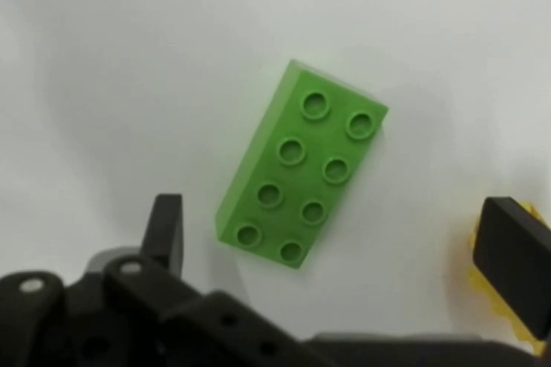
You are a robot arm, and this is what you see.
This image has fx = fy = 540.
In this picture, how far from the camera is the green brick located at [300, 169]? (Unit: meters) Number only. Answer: 0.179
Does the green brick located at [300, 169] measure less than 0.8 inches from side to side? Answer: no
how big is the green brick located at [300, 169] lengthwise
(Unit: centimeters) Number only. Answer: 6.5
